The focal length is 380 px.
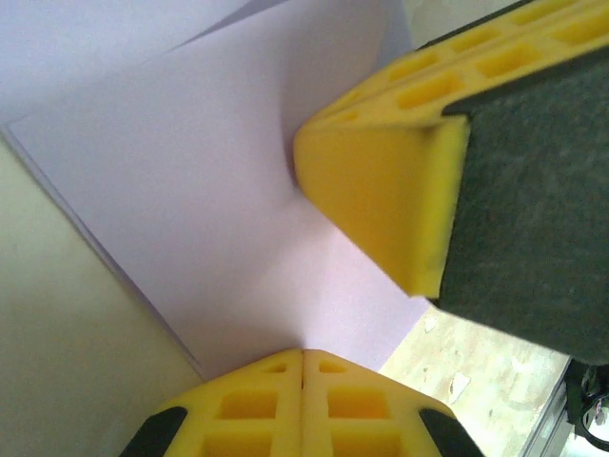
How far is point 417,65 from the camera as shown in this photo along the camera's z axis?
7.9 centimetres

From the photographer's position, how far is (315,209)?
92mm

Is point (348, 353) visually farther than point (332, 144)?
Yes

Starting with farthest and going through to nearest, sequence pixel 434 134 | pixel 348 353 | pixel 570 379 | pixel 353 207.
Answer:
pixel 570 379 → pixel 348 353 → pixel 353 207 → pixel 434 134

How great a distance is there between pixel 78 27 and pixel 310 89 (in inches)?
1.84

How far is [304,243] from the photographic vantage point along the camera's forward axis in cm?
9.1

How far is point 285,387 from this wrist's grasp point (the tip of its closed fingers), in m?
0.023

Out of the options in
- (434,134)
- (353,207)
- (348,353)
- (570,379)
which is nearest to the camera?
(434,134)

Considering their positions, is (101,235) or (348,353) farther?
(348,353)

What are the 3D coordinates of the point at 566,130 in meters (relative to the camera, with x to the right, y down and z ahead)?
(0.033, -0.012, 0.045)

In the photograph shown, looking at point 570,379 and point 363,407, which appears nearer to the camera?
point 363,407

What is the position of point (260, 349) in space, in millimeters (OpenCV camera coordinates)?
(-9, 27, 86)

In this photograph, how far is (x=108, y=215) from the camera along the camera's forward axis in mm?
62

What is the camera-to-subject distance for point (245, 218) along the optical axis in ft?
0.260

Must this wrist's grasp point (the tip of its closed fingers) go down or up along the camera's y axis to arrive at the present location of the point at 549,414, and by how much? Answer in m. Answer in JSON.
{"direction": "down", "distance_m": 0.087}

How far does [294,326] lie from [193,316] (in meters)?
0.027

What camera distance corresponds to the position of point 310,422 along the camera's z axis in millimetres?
60

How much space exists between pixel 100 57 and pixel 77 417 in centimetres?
6.0

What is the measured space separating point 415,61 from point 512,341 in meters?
0.161

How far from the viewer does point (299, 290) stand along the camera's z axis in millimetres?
91

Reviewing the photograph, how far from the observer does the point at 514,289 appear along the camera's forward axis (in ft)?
0.197

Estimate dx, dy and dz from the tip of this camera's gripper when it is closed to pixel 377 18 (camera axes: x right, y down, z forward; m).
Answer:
(0.020, -0.089, 0.002)

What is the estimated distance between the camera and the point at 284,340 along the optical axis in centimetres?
9.1

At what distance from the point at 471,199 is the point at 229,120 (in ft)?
0.154

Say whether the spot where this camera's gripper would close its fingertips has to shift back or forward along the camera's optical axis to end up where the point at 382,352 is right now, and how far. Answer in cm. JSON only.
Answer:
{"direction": "forward", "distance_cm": 2.3}

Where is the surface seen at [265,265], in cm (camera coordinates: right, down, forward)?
(-0.7, 0.7, 8.4)
